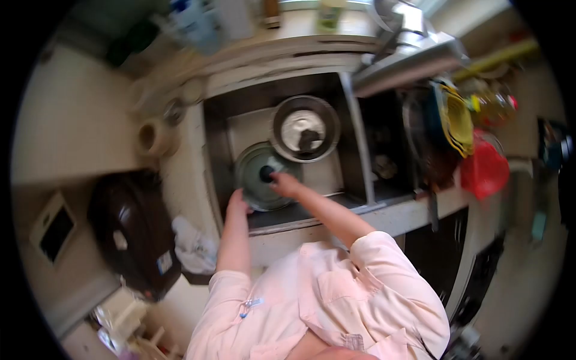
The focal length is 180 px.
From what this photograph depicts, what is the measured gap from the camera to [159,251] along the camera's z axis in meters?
0.349

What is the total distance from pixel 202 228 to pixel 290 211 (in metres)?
0.325

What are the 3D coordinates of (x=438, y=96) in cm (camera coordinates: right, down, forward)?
(39.4, -23.2, 33.2)

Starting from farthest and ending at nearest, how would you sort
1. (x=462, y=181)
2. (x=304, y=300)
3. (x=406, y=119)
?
(x=462, y=181) > (x=406, y=119) > (x=304, y=300)

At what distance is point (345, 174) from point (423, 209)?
1.007ft

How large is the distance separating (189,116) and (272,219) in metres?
0.440

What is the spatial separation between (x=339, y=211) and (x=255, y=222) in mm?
347

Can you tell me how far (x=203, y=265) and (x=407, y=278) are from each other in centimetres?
47.1

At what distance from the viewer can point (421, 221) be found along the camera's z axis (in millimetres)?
482

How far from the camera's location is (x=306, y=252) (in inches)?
15.20

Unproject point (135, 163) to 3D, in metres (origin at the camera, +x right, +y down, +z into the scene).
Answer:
(-0.387, -0.050, 0.331)

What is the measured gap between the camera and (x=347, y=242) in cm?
35.4

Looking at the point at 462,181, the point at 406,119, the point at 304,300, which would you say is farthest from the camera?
the point at 462,181

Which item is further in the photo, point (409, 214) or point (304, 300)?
point (409, 214)

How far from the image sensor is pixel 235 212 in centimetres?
47.3

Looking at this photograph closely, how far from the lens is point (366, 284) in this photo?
9.23 inches

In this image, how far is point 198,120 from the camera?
0.443 meters

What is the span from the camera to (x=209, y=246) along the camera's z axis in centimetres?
47.3

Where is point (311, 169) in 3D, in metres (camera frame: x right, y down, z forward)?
(0.094, -0.065, 0.857)

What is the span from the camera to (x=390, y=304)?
0.167 m

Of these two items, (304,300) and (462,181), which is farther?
(462,181)

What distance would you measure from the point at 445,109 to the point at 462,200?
0.398 m
